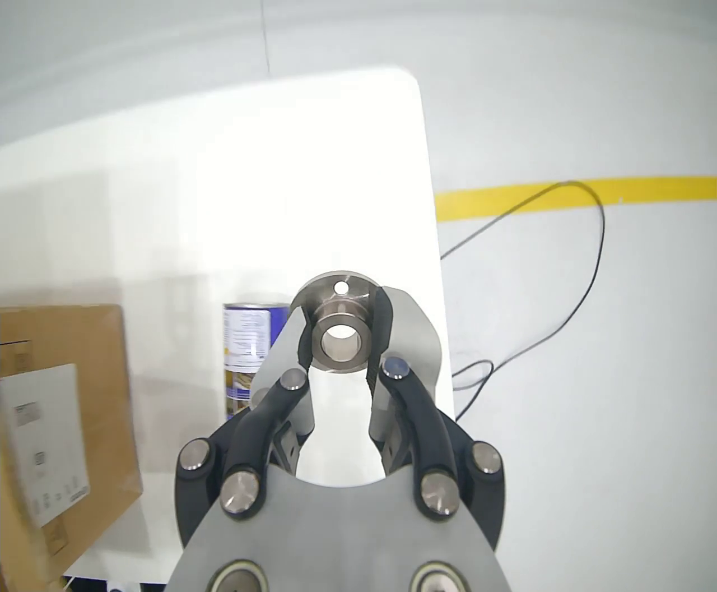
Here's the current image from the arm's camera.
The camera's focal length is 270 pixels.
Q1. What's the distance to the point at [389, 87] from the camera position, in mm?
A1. 299 mm

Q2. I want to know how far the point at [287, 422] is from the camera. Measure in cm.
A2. 8.3 cm

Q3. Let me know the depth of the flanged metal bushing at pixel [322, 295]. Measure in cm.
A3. 13.3 cm

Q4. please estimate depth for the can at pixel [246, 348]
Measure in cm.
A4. 24.3 cm

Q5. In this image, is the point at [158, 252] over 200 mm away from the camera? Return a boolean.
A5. true

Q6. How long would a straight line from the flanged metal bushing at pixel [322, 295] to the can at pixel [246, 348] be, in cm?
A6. 14.4 cm

